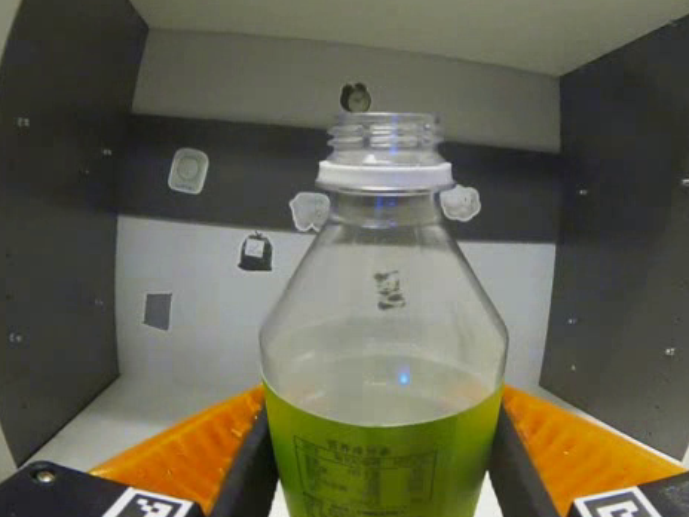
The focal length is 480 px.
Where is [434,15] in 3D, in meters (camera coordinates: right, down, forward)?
(0.080, -0.247, 0.371)

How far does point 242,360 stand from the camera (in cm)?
48.7

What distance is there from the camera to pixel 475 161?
19.56 inches

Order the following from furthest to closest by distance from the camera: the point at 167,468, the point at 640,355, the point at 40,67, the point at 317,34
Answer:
the point at 317,34 > the point at 640,355 > the point at 40,67 > the point at 167,468

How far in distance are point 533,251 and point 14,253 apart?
508 mm

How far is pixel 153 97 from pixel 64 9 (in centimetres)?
19.3

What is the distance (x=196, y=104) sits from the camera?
0.449m

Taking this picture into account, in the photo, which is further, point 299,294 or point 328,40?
point 328,40

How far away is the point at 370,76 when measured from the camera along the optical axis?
47.1 cm

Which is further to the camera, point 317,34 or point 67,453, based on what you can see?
point 317,34

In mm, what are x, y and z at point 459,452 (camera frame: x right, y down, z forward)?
(27, 55, 106)

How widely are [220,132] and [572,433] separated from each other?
17.32 inches

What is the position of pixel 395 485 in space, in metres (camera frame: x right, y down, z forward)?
(0.011, 0.063, 0.103)

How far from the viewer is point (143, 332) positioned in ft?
1.547

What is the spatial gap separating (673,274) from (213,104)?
1.541ft

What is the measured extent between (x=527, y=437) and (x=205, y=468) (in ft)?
0.265

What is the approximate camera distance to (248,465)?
106mm

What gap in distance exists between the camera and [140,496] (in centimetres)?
7.9

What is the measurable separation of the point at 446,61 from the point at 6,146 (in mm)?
448

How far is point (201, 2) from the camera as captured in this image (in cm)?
36.0

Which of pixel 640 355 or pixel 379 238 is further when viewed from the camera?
pixel 640 355

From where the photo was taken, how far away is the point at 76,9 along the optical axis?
26.5cm

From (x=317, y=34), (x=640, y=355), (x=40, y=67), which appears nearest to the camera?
(x=40, y=67)
